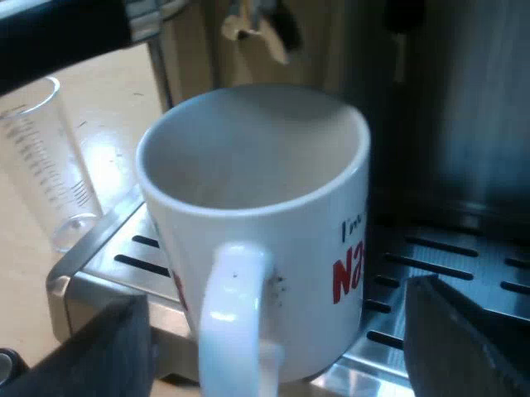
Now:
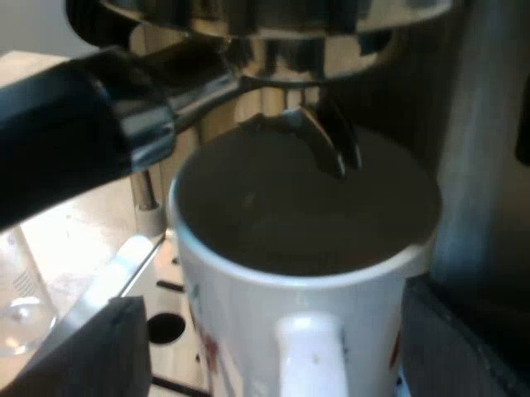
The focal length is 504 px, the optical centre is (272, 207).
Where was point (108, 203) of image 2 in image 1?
hidden
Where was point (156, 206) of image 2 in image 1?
hidden
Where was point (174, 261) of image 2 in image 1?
hidden
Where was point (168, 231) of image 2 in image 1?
hidden
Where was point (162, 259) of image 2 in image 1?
hidden
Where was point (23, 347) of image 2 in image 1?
hidden
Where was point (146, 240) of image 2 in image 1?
hidden
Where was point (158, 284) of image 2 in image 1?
hidden
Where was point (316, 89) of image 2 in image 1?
out of view
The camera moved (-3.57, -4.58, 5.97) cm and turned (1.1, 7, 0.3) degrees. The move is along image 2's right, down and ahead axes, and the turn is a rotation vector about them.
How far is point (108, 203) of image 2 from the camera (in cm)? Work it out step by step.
Match in image 1: hidden, so can't triangulate
Depth by eye ≈ 38.4 cm
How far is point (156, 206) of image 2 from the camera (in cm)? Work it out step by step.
Match in image 1: hidden, so can't triangulate
Depth by eye ≈ 23.1 cm
